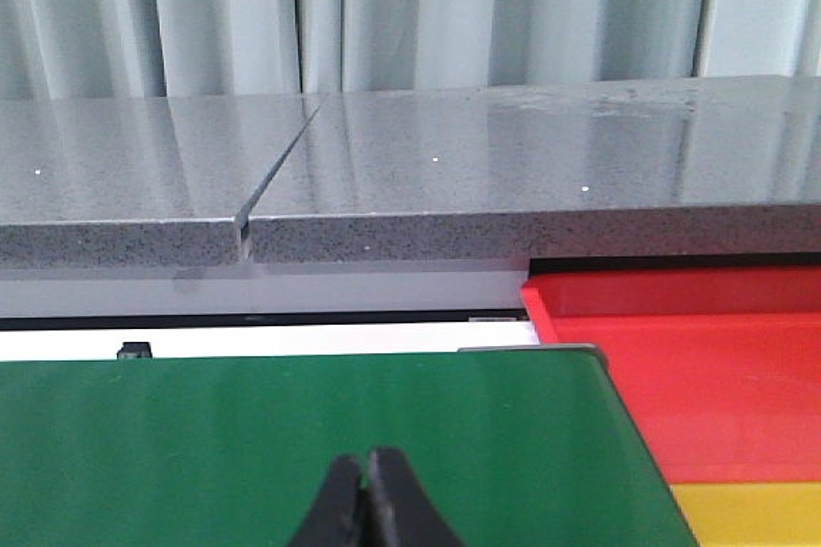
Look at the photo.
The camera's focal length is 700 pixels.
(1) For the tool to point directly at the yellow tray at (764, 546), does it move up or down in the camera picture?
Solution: down
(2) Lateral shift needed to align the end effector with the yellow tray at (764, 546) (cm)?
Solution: 18.7 centimeters right
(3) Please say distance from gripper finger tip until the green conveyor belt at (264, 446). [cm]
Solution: 20.8 centimeters
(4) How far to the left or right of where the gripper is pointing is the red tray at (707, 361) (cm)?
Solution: 23.7 centimeters right
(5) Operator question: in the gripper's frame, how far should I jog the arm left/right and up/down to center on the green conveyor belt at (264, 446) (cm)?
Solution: 4.8 centimeters left; 9.6 centimeters down
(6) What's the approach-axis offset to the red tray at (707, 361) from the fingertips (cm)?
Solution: 35.6 centimeters
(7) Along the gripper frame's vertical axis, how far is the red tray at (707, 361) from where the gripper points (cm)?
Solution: 13.2 centimeters down
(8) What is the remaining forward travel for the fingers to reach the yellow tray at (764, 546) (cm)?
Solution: 17.9 centimeters
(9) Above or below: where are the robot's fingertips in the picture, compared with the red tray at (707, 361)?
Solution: below
